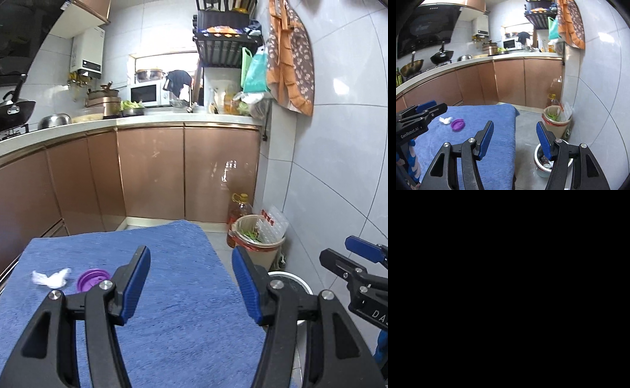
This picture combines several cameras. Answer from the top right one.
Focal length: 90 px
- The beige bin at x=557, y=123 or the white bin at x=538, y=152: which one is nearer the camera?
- the white bin
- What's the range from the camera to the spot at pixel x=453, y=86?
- 71 cm
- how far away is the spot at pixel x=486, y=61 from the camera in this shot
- 105 cm
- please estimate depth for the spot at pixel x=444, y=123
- 41 cm
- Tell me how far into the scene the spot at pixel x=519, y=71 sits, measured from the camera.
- 109 cm
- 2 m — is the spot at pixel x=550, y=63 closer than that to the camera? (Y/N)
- Y
